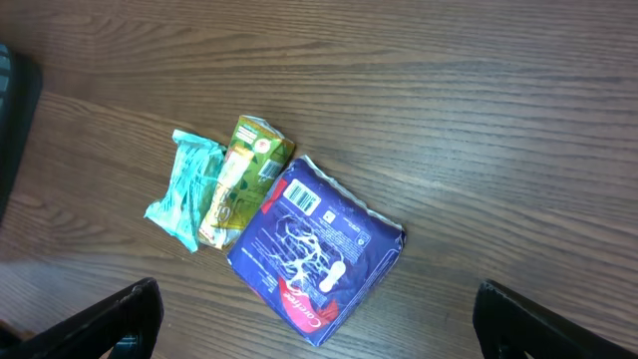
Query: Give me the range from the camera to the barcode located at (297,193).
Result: 292 millimeters.
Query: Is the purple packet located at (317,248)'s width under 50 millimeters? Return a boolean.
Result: False
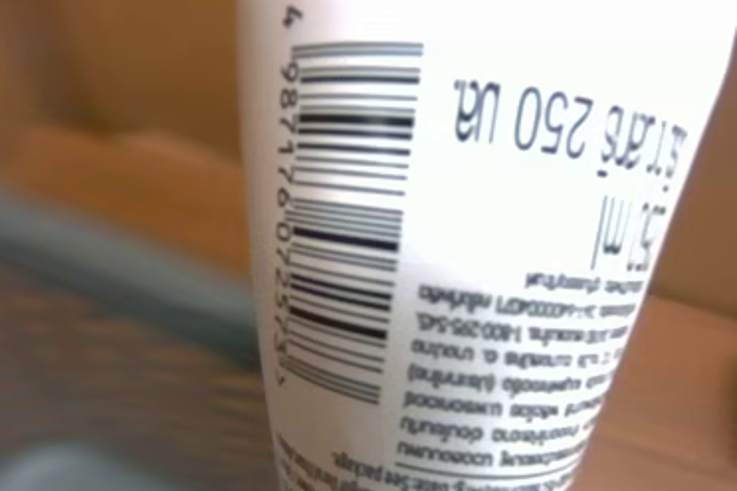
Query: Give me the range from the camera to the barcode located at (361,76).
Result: 53 millimeters.
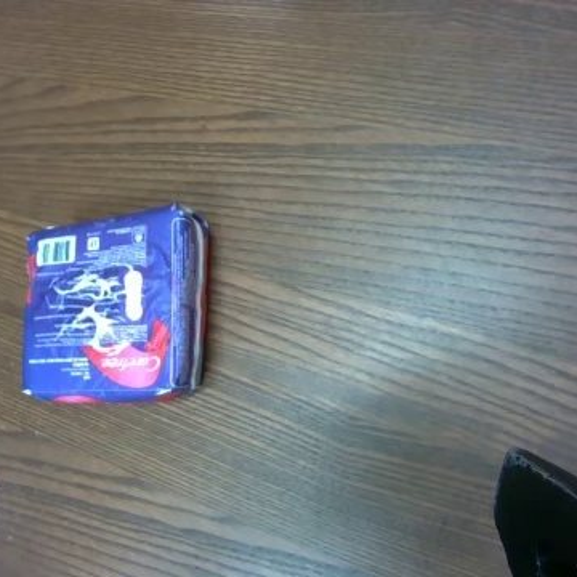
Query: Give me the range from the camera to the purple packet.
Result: 335 millimeters.
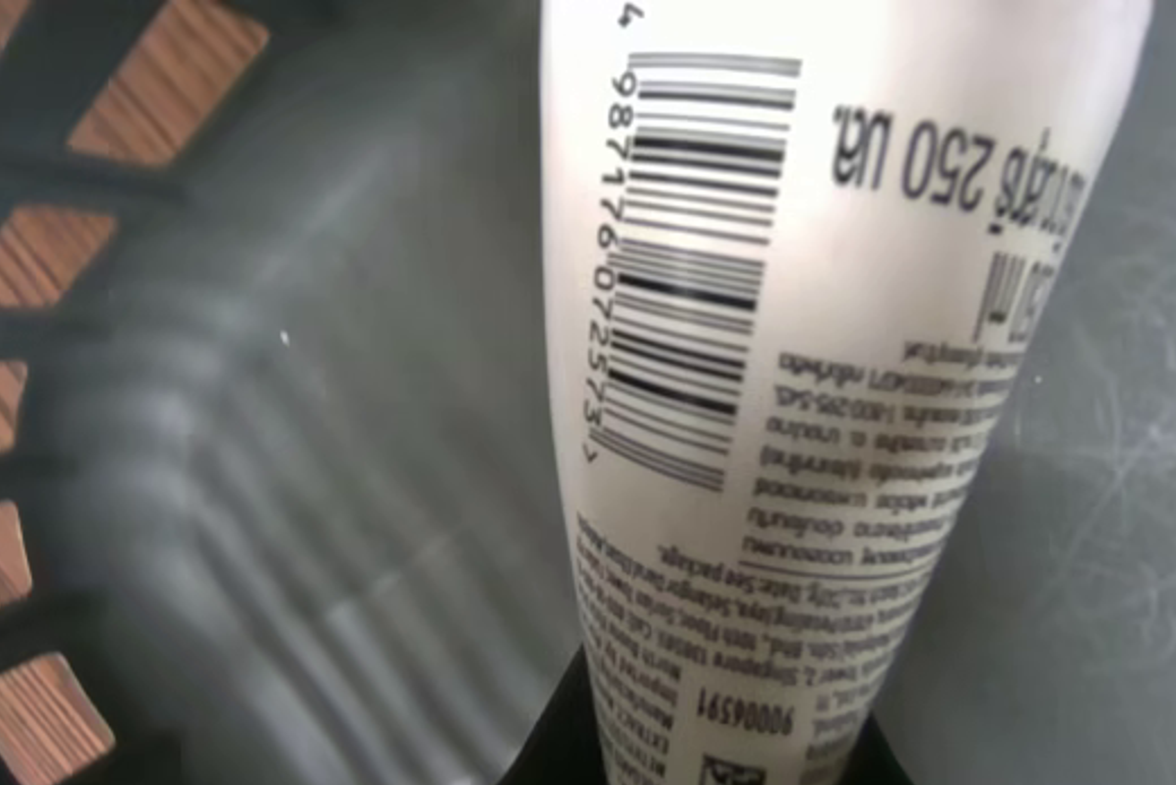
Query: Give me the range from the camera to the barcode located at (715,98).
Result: 54 millimeters.
